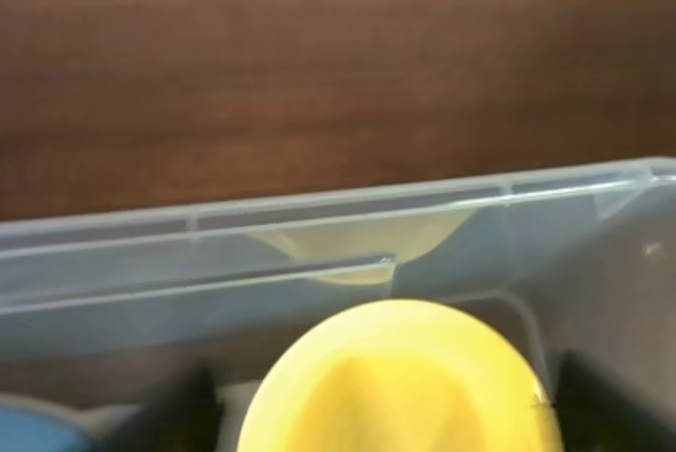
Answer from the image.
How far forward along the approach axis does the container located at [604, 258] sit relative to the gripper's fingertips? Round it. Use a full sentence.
The axial distance from the jaws to the container located at [604, 258] is 4 inches.
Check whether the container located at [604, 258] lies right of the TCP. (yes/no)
yes
